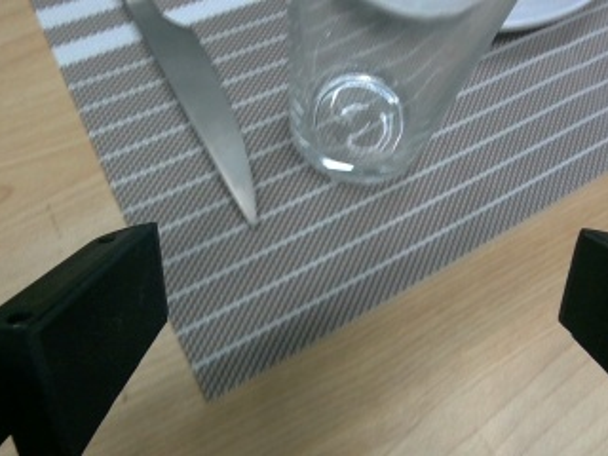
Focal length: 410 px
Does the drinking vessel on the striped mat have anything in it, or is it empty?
It looks empty.
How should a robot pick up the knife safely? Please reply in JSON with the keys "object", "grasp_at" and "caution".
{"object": "knife", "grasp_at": "handle", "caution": "keep the blade pointed away from people and lift it slowly"}
Find the depth of the point at [439, 249]. Report lengths in meters.
0.158 m
Is the gap between the camera and the point at [282, 147] smaller than 0.1 m?
No
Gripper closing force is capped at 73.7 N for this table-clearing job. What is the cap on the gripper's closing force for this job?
The gripper's closing force is capped at 73.7 N.
Need depth of the knife at [198, 105] from the camera. Report lengths in meters.
0.173 m
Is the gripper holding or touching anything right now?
No, the black jaws are apart with nothing between them, and they don't appear to be touching anything.
